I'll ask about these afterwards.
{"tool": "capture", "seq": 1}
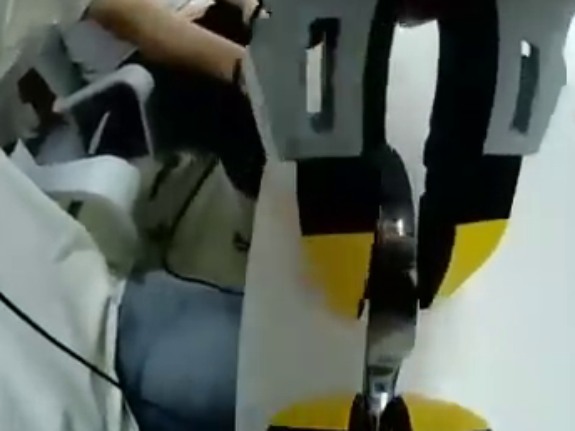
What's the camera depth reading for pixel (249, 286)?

15cm

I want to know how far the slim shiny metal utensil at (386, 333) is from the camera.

12cm

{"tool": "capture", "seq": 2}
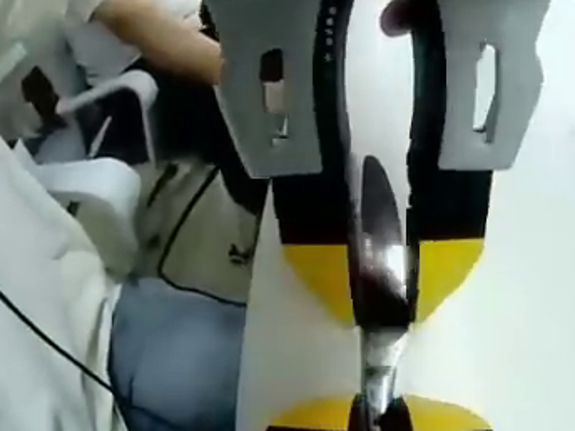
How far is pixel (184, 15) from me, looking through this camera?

64cm

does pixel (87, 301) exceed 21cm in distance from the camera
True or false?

true

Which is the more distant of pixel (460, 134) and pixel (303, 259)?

pixel (303, 259)

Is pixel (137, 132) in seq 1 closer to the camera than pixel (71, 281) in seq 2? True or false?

false

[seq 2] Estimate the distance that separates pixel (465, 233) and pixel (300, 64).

6cm

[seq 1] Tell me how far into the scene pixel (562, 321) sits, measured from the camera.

11cm

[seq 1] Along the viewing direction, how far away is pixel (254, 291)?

15cm

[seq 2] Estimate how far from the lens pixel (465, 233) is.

9cm

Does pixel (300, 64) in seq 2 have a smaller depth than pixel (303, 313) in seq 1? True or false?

true

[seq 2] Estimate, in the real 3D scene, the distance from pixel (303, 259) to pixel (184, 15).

72cm

